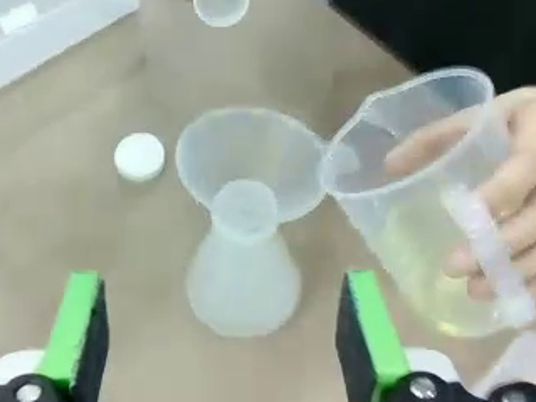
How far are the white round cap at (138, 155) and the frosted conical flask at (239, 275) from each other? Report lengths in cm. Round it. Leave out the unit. 20
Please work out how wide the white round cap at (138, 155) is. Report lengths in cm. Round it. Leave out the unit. 5
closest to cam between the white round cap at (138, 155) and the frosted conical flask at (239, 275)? frosted conical flask
